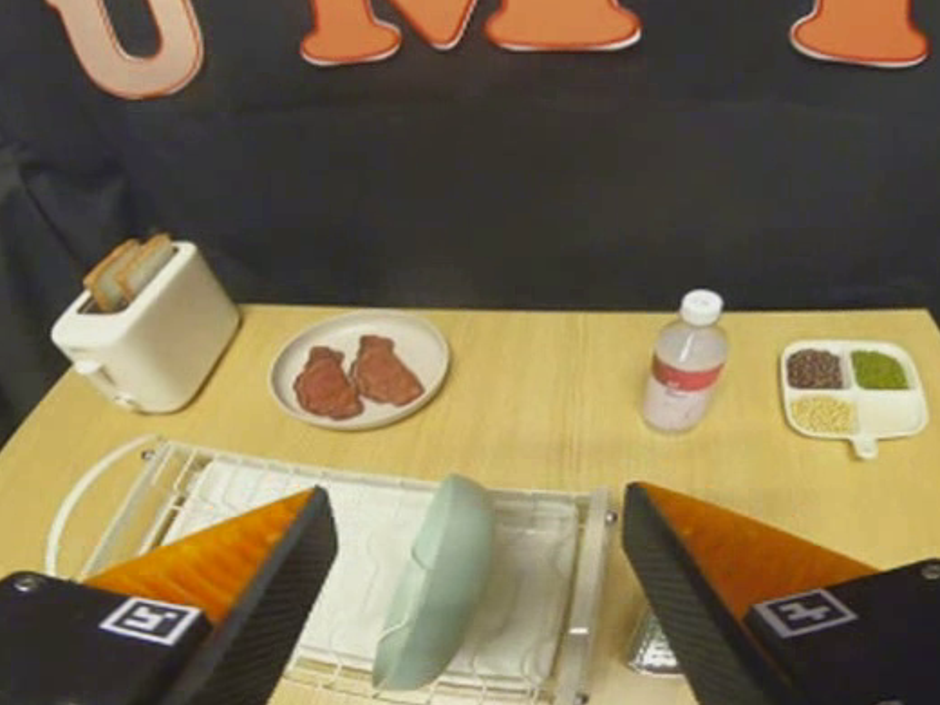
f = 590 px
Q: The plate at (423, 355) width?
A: approximately 19.7 centimetres
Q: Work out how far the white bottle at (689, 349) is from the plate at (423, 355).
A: approximately 29.6 centimetres
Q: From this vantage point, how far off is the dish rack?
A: approximately 35.5 centimetres
